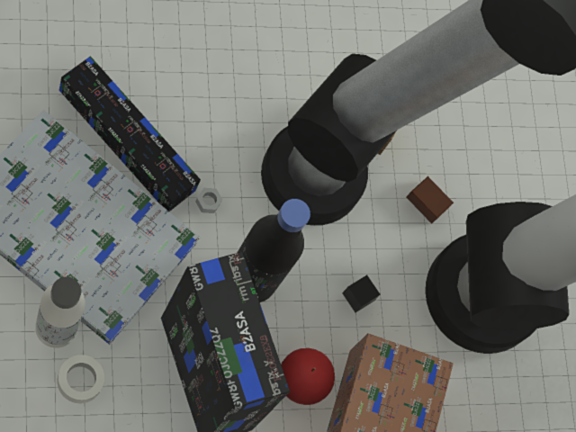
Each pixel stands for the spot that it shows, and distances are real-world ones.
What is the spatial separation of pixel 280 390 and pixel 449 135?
1.614 ft

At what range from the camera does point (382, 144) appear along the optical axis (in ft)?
5.312

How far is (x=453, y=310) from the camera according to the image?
1745 millimetres

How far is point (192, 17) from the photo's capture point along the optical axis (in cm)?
183.4

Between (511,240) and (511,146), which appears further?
(511,146)

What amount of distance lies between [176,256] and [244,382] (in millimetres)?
262

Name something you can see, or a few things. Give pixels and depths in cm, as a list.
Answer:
- nut [211,193]: 175.7 cm
- bottle [275,247]: 158.0 cm

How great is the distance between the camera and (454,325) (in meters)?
1.740

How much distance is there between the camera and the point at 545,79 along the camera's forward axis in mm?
1911

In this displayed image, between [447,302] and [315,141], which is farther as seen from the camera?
[447,302]

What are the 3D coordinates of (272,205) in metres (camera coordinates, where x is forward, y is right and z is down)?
(1.778, -0.018, -0.012)

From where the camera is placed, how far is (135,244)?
1.708 meters

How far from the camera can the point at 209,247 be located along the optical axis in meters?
1.745

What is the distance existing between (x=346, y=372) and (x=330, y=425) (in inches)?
2.50

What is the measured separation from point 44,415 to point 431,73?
0.580 meters

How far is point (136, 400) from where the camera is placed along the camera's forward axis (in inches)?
65.74

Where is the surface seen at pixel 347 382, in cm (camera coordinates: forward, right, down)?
(168.2, 6.6, 18.3)

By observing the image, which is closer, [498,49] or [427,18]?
[498,49]
